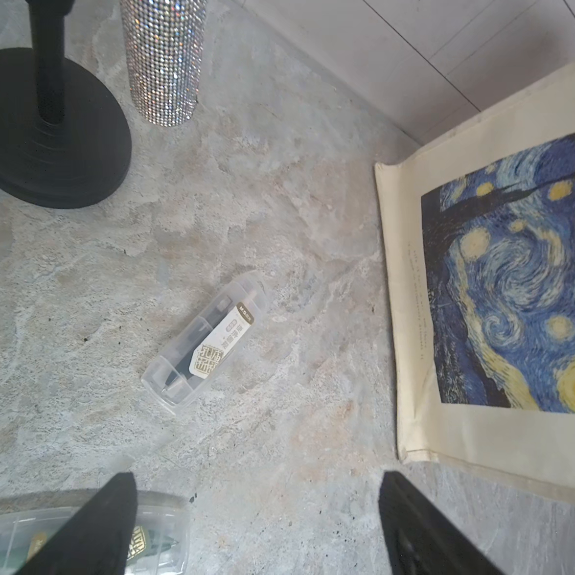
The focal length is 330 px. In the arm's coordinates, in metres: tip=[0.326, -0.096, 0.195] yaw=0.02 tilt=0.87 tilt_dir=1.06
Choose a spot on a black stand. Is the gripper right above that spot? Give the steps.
Black stand: pixel (41, 130)
Going straight down, the gripper lands at: (136, 423)
Gap right in the picture ~ -0.085 m
Gap up in the picture ~ 0.192 m
Picture right, in the arm's axes = (cos(yaw), sin(yaw)) = (cos(0.02), sin(0.02)) = (1.000, 0.020)
Picture up, in the arm's axes = (-sin(yaw), cos(yaw)) = (-0.020, 1.000)
Move = gap right * picture right + gap up * picture up = -0.085 * (1.000, 0.020) + 0.192 * (-0.020, 1.000) = (-0.089, 0.190) m
New position = tip + move = (0.326, -0.096) + (-0.089, 0.190) = (0.237, 0.094) m
Distance to move = sqrt((-0.089)**2 + 0.190**2) = 0.210 m
Lined up (within 0.02 m)? 0.210 >= 0.02, so no
